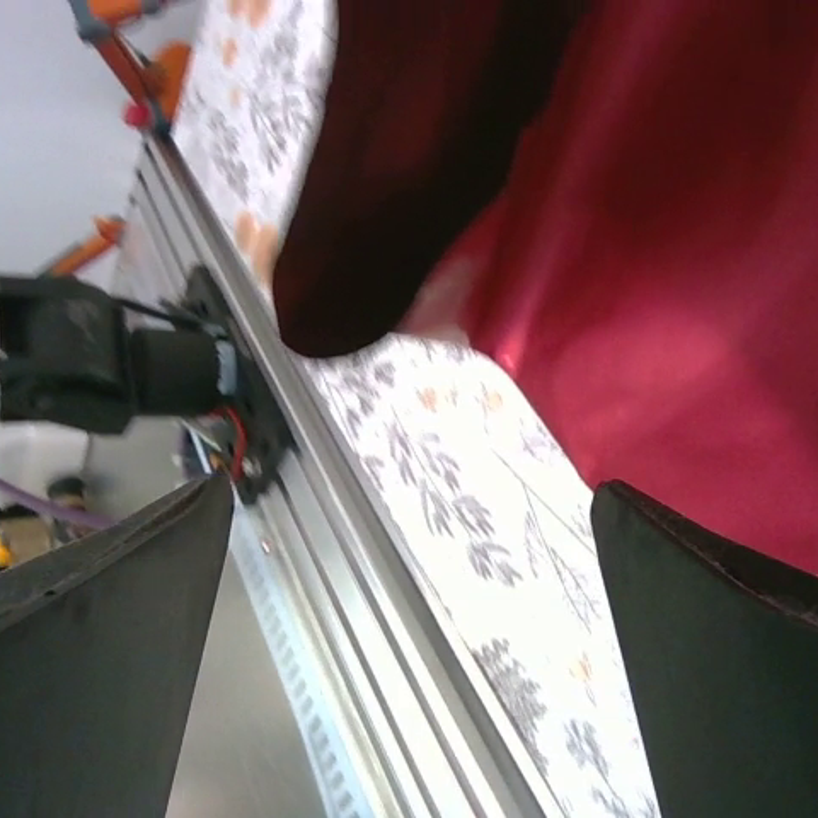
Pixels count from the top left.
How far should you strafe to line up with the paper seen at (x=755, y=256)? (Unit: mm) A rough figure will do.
right: 100
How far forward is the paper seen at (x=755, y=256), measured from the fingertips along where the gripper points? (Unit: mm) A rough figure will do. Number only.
77
